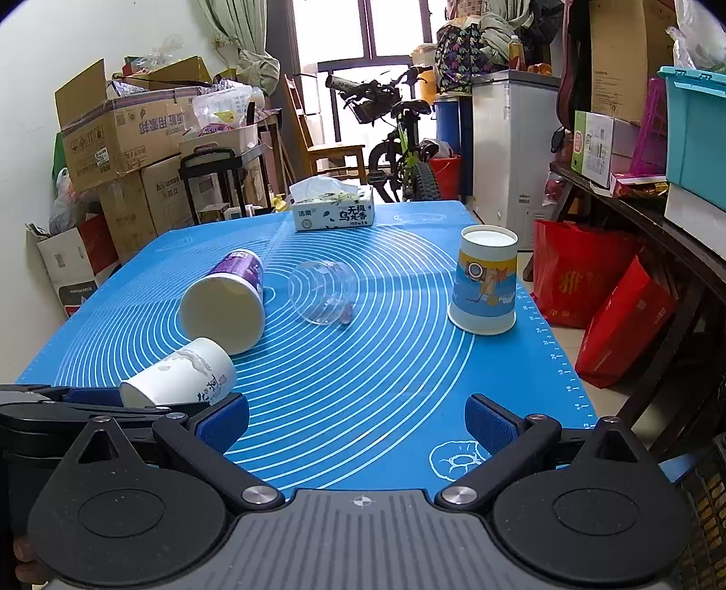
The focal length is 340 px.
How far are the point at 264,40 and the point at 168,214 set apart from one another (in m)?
1.319

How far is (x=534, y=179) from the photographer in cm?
123.3

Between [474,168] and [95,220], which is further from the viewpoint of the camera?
[474,168]

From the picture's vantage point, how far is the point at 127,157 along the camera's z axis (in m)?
0.686

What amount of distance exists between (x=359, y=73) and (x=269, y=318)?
10.107ft

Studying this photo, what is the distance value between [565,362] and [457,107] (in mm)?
2064

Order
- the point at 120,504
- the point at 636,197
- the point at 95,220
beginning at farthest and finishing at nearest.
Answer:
the point at 95,220 > the point at 636,197 > the point at 120,504

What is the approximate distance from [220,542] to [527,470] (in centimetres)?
6.6

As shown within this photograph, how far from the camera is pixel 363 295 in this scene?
380 mm

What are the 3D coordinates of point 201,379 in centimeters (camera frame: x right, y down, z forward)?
(-11.7, 4.4, 22.1)

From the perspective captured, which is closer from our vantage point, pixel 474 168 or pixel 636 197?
pixel 636 197

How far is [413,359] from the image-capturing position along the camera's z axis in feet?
0.941

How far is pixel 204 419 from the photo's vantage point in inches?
3.89

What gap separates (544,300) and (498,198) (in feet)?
2.209

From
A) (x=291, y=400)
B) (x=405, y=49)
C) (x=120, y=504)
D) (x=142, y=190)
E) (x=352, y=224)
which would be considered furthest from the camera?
(x=405, y=49)

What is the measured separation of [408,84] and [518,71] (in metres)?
0.533

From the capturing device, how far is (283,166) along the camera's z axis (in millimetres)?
1881

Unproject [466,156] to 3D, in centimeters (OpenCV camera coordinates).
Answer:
(63.7, -101.2, 187.7)

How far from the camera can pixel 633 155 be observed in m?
0.587

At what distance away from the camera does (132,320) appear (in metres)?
0.387

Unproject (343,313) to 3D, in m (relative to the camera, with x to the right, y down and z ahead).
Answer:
(-0.021, -0.006, 0.347)

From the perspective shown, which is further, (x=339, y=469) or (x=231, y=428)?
(x=339, y=469)

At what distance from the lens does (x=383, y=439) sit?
8.78 inches
